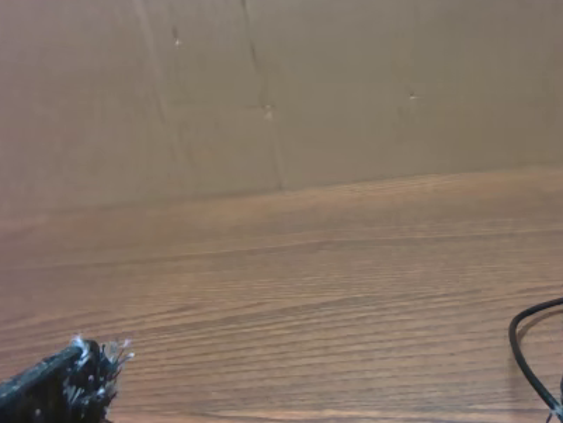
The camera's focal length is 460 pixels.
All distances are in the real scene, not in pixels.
Question: Distance, pixel (482, 207) to pixel (34, 395)? Tell me briefly.
Answer: Just about 0.498 metres.

Question: Which is further off, pixel (562, 120) or pixel (34, 395)? Answer in a sentence.
Answer: Pixel (562, 120) is further.

Question: Could you tell me how far apart pixel (424, 132) and pixel (562, 120) really are? Tell me briefly.
Answer: Somewhere around 0.175 metres.

Question: What is the distance between the camera and pixel (70, 7)? Answer in a sentence.
Answer: It's 0.618 metres away.

Question: what is distance of pixel (215, 332) to the camera
Answer in a sentence.
Answer: That's 0.411 metres.

Question: how far behind pixel (482, 207), depth-wise, is pixel (482, 156)? Tell me briefly.
Answer: 0.083 metres more distance.

Question: Could you check if pixel (424, 132) is closer to the camera than 1.1 metres? (yes/no)
Answer: Yes

Question: How much is the distance from pixel (70, 7) to pixel (215, 332)? Tell me briefly.
Answer: roughly 0.473 metres

